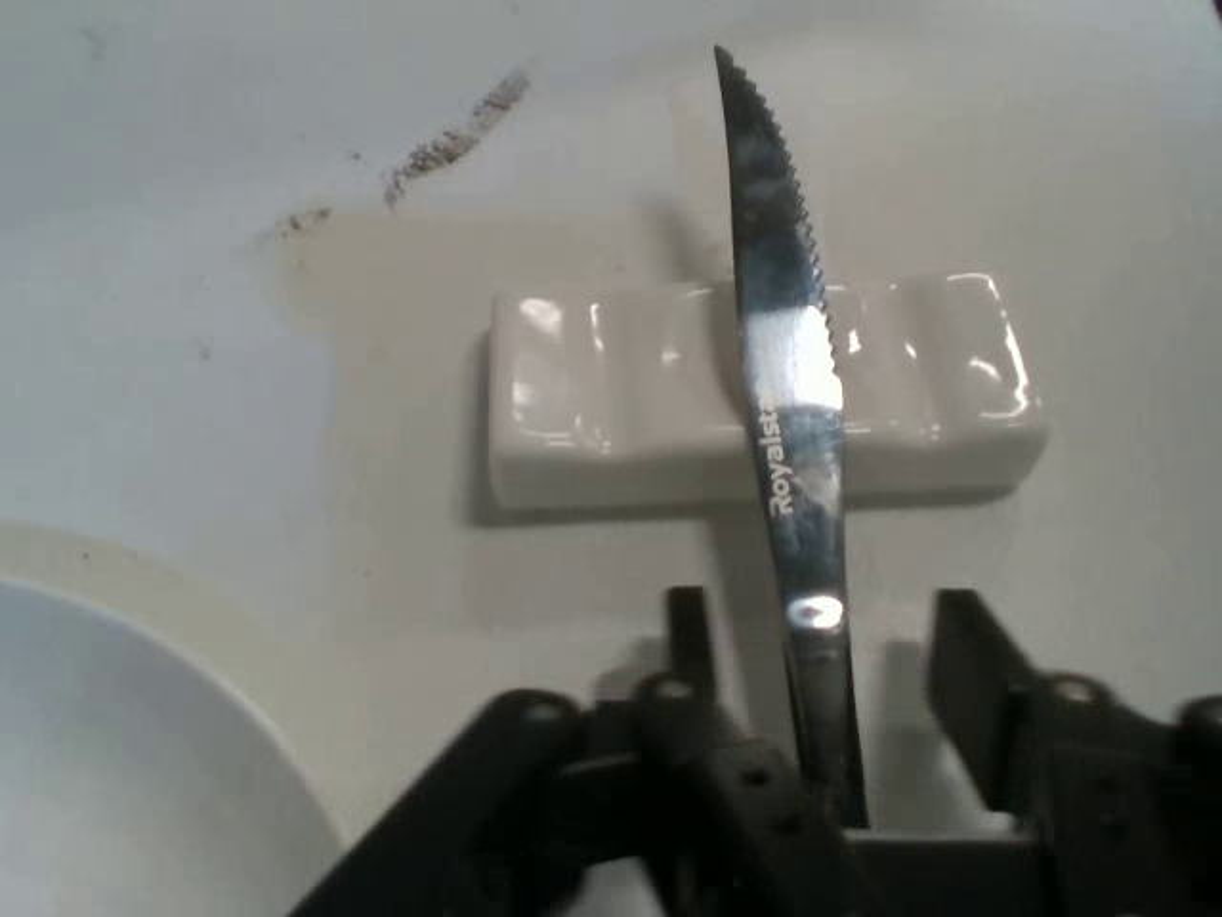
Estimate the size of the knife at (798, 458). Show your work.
Physical span ≈ 12.7 cm
Edge pixels: (768, 107), (827, 792)
Apparent span = √((827 - 768)² + (792 - 107)²) = 688 px
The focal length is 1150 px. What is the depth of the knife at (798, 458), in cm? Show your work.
Depth = focal length · physical span / apparent span = 1150 · 12.7 / 688 = 21.2 cm
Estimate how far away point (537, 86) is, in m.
0.27
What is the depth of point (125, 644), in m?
0.19
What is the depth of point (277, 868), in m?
0.18
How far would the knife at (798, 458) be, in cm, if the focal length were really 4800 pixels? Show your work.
Depth = focal length · physical span / apparent span = 4800 · 12.7 / 688 = 88.6 cm
